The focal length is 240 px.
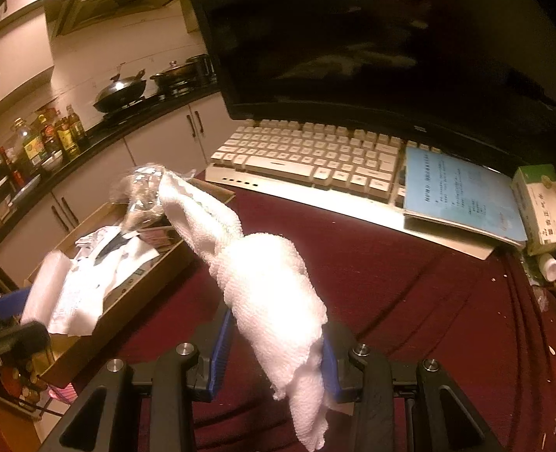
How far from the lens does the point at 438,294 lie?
0.18m

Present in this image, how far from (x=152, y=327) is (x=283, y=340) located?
17.0 centimetres

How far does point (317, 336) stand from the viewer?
8.3cm

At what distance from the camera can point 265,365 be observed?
8.3 cm

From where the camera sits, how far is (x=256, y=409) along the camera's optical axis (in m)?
0.13

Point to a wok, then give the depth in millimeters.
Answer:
[119,89], 856 millimeters

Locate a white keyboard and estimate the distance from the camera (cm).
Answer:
[305,159], 32.2 cm

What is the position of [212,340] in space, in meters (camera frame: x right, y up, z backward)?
(-0.025, -0.043, -0.080)

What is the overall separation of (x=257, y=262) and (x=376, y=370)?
2.55 inches

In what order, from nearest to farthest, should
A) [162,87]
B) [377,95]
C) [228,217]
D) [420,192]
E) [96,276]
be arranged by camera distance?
[228,217] → [96,276] → [420,192] → [377,95] → [162,87]

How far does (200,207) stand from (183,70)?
4.891ft

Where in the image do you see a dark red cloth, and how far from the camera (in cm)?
[410, 284], 19.2 cm

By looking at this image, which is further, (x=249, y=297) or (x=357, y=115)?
(x=357, y=115)

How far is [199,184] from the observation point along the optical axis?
297 mm

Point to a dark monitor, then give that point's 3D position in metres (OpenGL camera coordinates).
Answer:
(352,42), at (0.103, 0.253, -0.244)

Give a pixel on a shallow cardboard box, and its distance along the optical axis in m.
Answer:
(150, 280), 0.196 m

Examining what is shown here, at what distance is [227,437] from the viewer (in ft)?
0.38

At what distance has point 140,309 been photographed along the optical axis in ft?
0.66

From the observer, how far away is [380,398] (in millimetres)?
51

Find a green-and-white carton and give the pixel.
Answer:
(542, 210)

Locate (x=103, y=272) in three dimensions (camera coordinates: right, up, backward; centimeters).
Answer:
(-18.1, -4.6, -19.7)

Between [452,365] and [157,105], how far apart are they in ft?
4.27

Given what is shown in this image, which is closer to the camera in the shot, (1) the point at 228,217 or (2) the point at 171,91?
(1) the point at 228,217
